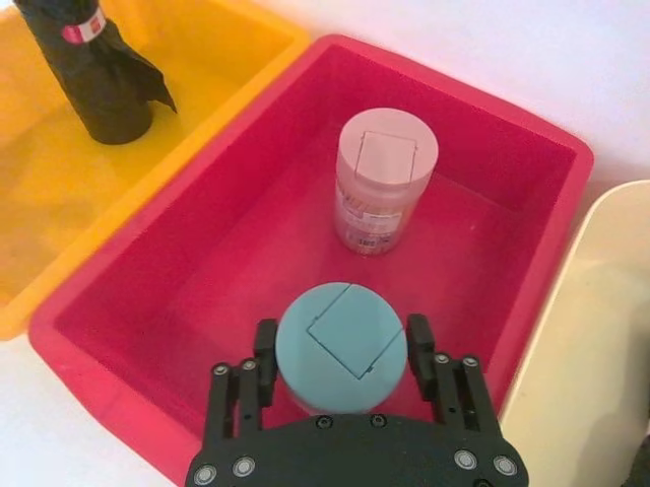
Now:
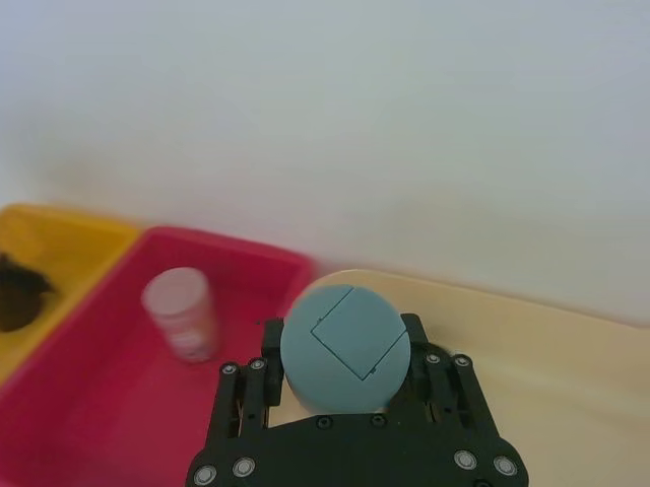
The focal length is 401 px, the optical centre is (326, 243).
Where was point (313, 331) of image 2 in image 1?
moved
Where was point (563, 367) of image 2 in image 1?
out of view
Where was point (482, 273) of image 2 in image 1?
out of view
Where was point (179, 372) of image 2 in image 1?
[338, 261]
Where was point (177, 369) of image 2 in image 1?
[335, 256]
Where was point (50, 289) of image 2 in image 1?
[166, 98]
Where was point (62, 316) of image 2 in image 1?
[202, 143]
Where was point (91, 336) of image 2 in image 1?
[234, 183]
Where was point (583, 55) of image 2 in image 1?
out of view
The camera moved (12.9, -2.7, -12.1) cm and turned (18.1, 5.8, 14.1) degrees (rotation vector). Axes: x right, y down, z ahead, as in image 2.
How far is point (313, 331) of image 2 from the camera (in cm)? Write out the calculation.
In image 1: it moved, so can't triangulate
Estimated depth ~ 14.8 cm
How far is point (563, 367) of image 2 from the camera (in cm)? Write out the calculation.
In image 1: out of view, so can't triangulate
Estimated depth ~ 32.4 cm
